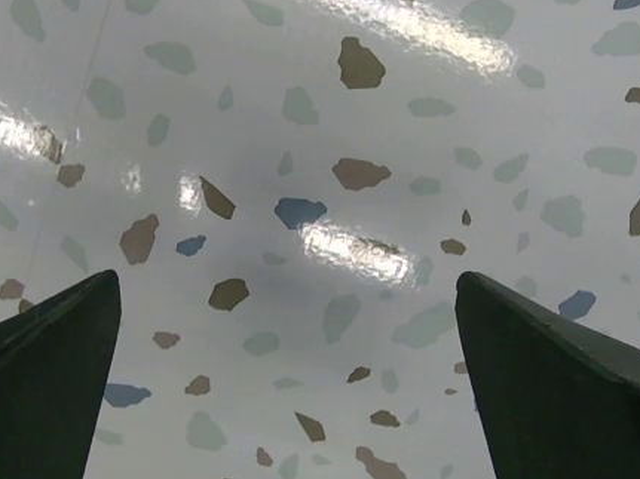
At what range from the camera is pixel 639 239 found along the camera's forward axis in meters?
0.24

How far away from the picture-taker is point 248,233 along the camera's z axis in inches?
8.56

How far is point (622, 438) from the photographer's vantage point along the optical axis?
7.8 centimetres

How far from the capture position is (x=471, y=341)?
14.3 centimetres

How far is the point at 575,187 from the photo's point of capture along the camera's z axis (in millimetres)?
227

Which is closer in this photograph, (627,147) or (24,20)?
(24,20)

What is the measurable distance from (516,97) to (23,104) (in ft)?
0.57

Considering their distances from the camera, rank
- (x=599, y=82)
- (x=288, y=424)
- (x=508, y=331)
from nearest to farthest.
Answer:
(x=508, y=331) → (x=599, y=82) → (x=288, y=424)

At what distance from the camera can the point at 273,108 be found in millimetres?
204

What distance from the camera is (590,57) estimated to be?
0.691 feet

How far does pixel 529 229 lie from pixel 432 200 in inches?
1.62

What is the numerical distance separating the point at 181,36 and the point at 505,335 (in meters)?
0.14

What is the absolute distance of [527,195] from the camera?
0.740 ft

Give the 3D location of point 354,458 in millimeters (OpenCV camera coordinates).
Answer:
(14, 95, 257)

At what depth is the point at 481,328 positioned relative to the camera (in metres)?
0.14

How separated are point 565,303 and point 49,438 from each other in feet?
0.67

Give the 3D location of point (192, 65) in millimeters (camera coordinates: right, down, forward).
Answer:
(-44, -59, 196)

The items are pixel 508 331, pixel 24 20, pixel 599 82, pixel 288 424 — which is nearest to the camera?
pixel 508 331

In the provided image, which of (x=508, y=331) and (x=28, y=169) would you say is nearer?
(x=508, y=331)

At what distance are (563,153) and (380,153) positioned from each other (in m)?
0.07

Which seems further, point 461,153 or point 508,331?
point 461,153

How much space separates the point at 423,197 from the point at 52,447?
0.507 feet

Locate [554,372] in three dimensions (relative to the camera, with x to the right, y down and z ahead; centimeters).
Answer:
(3.8, 2.2, 9.8)
